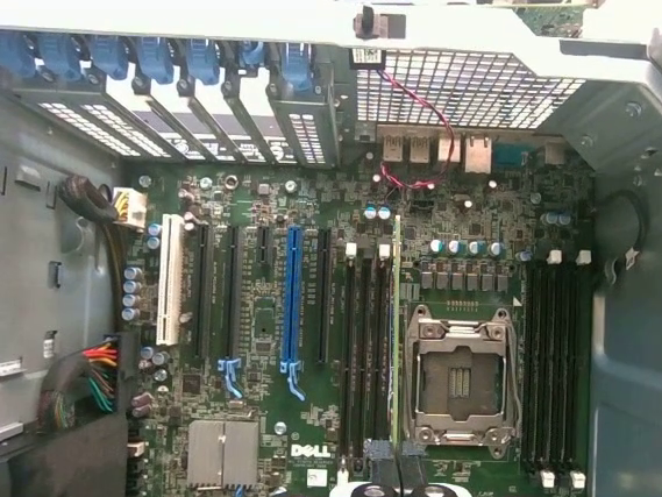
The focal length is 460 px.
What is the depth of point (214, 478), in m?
0.30
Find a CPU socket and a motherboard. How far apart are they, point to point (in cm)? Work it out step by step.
CPU socket: pixel (456, 360), depth ≈ 31.5 cm
Motherboard: pixel (319, 313), depth ≈ 31.0 cm
Difference across the image ≈ 9.9 cm
Depth difference = 31.5 − 31.0 = 0.5 cm
Total distance = √(difference across the image² + depth difference²) = √(9.9² + 0.5²) = 9.9 cm
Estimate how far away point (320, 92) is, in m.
0.21
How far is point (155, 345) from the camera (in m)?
0.31
